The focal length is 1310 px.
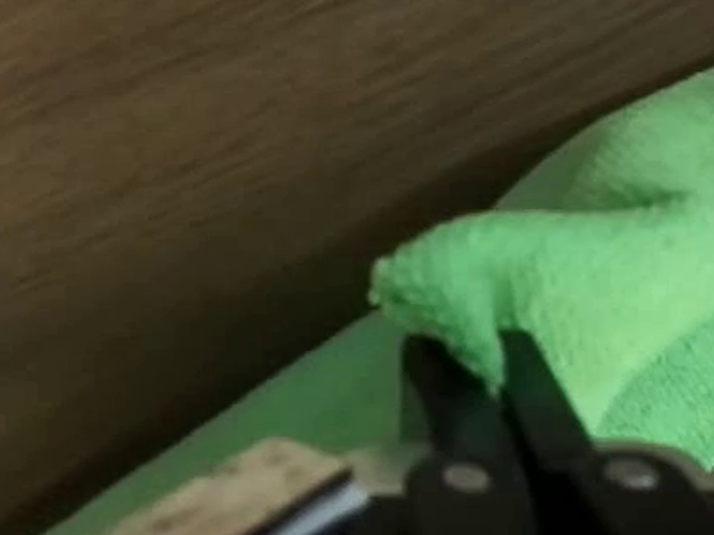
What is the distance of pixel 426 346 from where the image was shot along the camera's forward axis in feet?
0.571

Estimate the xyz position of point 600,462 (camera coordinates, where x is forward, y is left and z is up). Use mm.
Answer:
(135, -24, -20)

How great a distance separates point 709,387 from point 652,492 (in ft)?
0.562

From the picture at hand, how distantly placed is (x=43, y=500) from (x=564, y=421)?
169 millimetres

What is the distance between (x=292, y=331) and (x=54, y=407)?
2.10 inches

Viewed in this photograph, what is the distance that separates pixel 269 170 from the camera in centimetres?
26.7

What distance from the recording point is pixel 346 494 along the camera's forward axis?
4.73 inches

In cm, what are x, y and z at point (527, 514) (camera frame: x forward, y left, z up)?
(12.5, -1.6, -2.3)

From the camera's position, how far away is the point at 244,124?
0.261 meters

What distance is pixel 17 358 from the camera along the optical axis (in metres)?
0.268

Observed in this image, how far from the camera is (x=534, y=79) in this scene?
27.5cm

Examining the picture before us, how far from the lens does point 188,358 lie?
27.9cm

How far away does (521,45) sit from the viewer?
0.272 metres

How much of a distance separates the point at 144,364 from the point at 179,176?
1.68 inches

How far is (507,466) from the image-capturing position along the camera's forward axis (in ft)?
0.439

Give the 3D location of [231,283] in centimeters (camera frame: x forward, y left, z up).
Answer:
(27.5, 2.7, -0.3)
